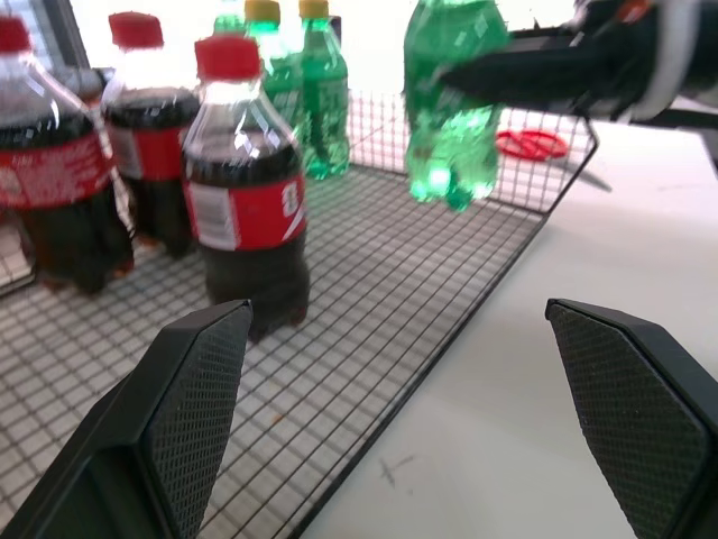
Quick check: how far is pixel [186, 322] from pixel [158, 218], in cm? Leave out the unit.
25.0
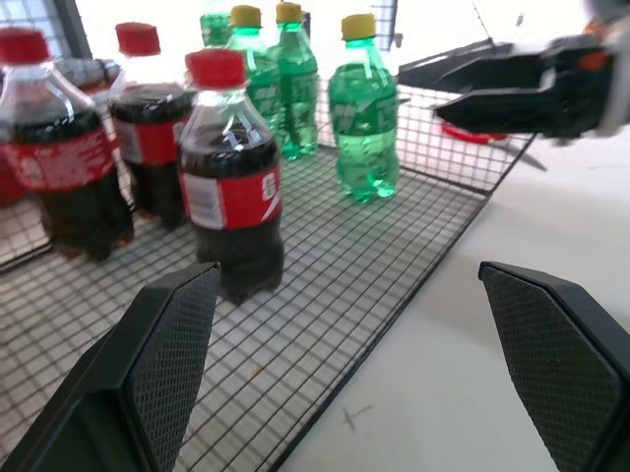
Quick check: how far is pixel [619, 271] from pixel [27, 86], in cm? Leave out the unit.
43.7
